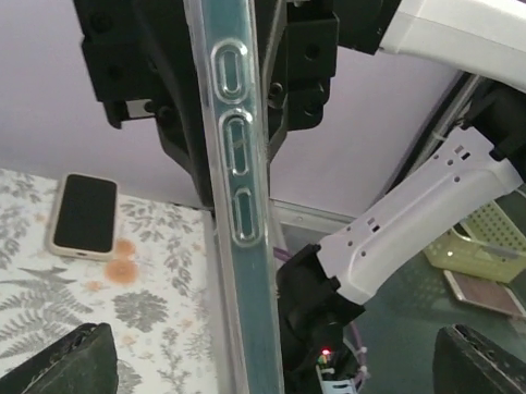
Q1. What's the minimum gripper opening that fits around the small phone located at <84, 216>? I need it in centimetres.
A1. It's about 7.7 centimetres across.

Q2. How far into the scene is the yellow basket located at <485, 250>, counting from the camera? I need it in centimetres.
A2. Its depth is about 83.3 centimetres.

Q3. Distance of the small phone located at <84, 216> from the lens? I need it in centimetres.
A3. Roughly 59.8 centimetres from the viewpoint.

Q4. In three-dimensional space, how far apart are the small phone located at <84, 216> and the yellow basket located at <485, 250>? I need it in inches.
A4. Best guess: 26.2 inches.

